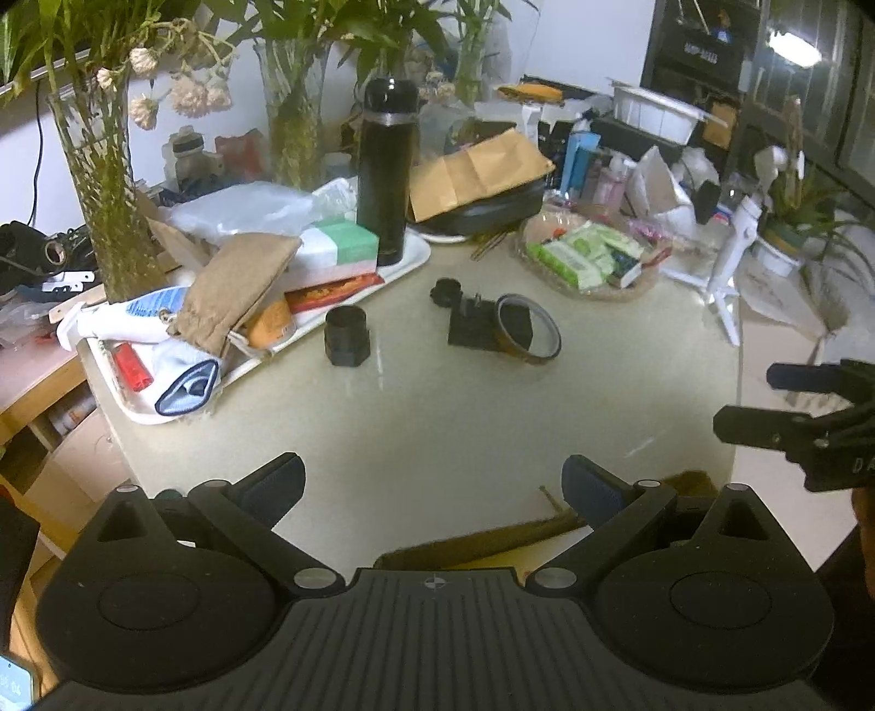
Q1. Suppose something hits the black block at 472,328 on the side opposite the tissue pack. Does the black block at 472,328 move left or right in the image?
A1. left

Q2. If you edit the photo so the tissue pack and the black block at 472,328 trade places, would the black block at 472,328 then be on the left or right of the tissue pack?
A2. left

